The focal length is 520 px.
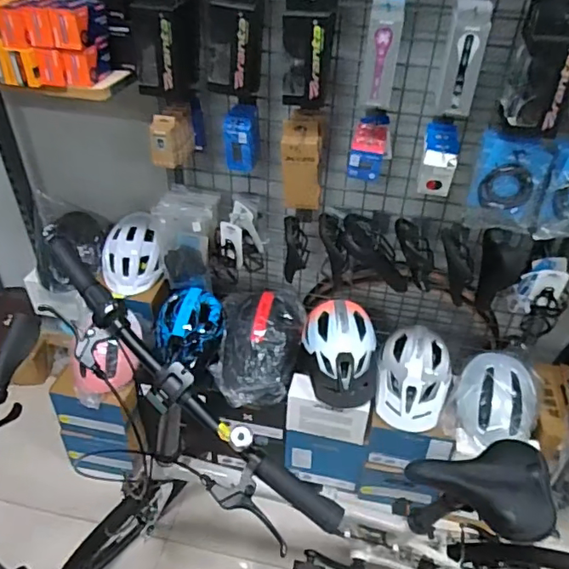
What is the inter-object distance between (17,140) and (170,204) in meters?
0.57

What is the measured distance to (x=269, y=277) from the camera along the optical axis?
1708mm

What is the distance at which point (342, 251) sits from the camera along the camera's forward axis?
137.6cm

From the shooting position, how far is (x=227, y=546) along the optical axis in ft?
5.07

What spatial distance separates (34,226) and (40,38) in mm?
836

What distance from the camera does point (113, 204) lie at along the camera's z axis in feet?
5.81

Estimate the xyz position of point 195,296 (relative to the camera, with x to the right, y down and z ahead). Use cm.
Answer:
(-26.6, 3.5, 156.1)

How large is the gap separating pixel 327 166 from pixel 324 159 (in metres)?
0.03

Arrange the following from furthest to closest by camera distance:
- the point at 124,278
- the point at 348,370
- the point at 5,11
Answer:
1. the point at 124,278
2. the point at 348,370
3. the point at 5,11

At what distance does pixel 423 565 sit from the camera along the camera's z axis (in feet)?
4.24

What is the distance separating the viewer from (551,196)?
1.19m

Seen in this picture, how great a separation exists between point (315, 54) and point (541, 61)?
433 millimetres

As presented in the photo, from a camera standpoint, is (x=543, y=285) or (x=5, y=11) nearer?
(x=5, y=11)

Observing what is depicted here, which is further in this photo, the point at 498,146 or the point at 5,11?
the point at 498,146

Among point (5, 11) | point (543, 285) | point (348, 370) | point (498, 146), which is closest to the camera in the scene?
point (5, 11)

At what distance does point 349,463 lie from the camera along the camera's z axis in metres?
1.61

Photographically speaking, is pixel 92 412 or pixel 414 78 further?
pixel 92 412

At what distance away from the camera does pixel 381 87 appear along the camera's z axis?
3.570 feet

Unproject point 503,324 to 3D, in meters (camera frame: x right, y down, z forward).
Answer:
(0.675, 0.123, 1.617)

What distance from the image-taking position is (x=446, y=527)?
1187 millimetres

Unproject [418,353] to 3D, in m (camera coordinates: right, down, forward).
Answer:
(0.383, 0.196, 1.497)

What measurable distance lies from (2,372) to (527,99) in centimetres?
103.7

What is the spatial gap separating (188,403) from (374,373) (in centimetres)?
87.1
